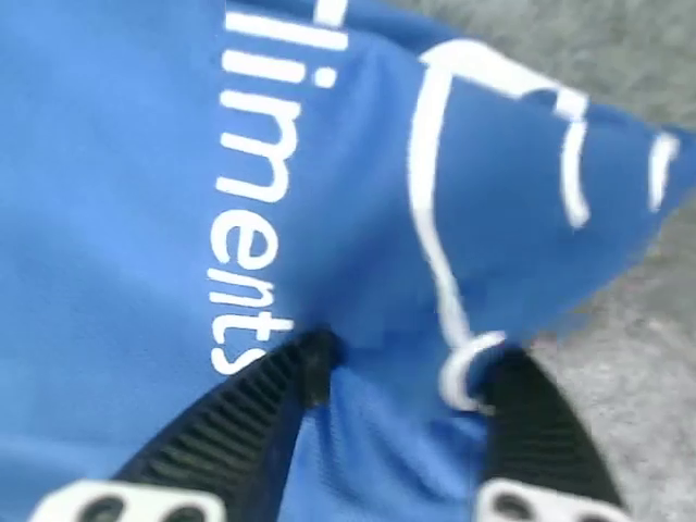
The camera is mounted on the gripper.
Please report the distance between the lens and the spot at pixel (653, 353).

Approx. 4.7 inches.

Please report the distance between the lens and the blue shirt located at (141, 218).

Approx. 4.8 inches.

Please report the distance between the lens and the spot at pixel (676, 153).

Approx. 3.9 inches.

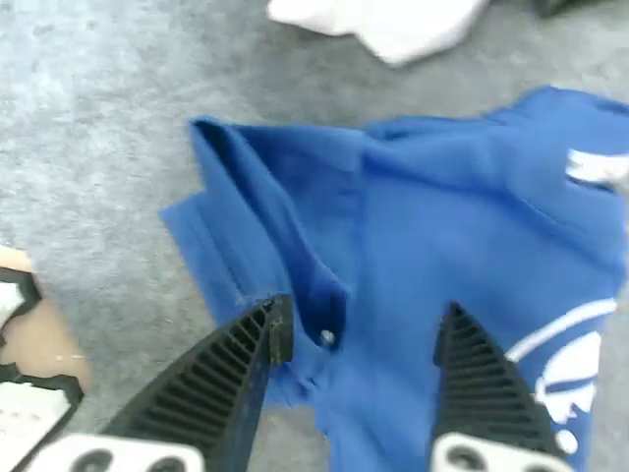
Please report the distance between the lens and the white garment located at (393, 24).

Approx. 6.4 inches.

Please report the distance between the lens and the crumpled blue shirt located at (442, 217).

Approx. 7.8 inches.

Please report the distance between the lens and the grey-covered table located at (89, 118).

Approx. 7.5 inches.

